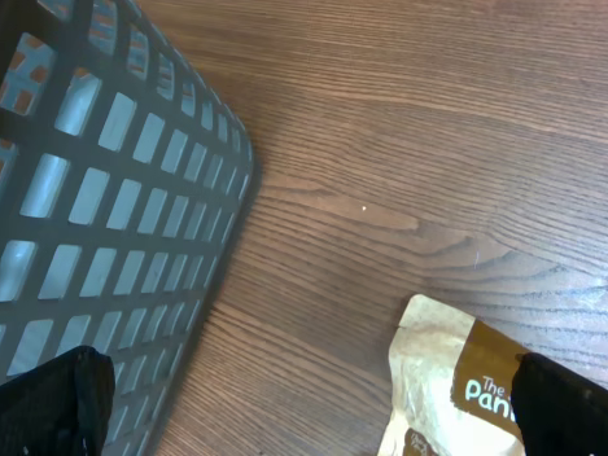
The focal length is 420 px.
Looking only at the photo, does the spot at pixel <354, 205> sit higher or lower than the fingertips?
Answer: Higher
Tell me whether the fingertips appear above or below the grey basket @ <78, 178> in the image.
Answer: Below
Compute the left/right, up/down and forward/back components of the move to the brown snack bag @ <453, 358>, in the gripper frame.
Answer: Right 0.091 metres, down 0.118 metres, forward 0.127 metres
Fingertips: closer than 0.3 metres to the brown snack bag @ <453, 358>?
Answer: Yes
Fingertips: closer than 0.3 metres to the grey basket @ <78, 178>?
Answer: Yes
